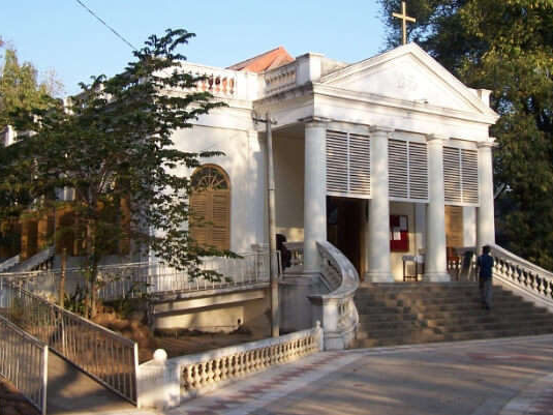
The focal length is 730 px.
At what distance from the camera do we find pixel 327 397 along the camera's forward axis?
9.23 meters

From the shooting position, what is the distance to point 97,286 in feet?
43.3

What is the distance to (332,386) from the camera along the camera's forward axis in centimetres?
994

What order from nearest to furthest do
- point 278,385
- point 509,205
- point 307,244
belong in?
point 278,385, point 307,244, point 509,205

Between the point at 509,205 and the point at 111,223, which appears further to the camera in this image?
the point at 509,205

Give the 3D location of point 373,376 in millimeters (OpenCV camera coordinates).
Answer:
(1430, 2479, 10655)

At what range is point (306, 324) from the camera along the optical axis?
15845 mm

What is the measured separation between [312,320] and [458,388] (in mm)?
4903

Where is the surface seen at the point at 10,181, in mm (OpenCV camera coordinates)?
(-4338, -422, 11897)

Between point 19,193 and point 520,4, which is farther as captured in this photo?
point 520,4

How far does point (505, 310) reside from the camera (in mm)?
17278

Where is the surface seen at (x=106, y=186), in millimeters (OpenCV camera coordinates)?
(-3020, -368, 12960)

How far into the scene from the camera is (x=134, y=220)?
1265cm

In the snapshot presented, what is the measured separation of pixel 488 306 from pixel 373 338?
3.92 meters

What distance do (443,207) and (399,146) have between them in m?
1.98

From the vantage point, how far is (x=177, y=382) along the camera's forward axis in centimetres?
916

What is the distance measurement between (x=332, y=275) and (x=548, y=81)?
35.5 feet

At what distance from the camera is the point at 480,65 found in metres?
24.4

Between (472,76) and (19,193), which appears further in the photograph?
(472,76)

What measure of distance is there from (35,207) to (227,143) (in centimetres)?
597

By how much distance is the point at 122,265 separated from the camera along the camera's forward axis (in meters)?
15.4

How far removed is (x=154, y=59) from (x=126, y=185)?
2.29m

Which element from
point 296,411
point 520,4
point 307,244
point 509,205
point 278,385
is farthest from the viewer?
point 509,205
